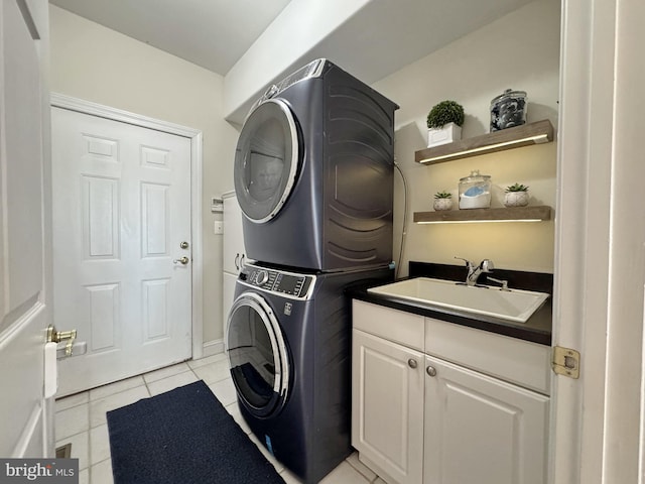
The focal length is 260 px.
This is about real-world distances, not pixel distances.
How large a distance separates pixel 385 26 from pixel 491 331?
1.56 m

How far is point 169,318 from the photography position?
7.60 feet

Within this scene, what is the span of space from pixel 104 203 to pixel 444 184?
243 centimetres

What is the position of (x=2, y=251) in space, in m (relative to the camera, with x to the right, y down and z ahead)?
(-0.43, 0.01, 0.35)

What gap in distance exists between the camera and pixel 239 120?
2.62 m

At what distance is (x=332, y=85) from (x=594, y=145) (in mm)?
1074

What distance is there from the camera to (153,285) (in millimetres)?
2227

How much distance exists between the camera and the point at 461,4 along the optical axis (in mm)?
1286

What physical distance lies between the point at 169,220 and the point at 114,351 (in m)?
1.11

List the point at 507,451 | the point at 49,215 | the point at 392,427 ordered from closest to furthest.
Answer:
the point at 49,215 < the point at 507,451 < the point at 392,427

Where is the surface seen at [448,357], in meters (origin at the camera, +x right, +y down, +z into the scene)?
(0.46, 0.42, 0.96)

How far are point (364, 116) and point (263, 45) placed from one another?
1.20 meters

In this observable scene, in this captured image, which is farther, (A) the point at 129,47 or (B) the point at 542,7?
(A) the point at 129,47

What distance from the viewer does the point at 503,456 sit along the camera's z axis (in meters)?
0.84

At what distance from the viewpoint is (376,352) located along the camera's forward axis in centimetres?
120

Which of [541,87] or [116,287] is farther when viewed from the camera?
[116,287]

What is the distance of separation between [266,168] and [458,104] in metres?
1.13

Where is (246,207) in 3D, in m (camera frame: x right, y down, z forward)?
(-0.44, -0.20, 1.53)

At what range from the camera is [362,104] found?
1.41 m

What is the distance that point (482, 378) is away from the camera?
0.88 meters

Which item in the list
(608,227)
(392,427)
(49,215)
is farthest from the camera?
(392,427)

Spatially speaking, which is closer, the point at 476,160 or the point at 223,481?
the point at 223,481

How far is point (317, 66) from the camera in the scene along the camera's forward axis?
1.22 meters
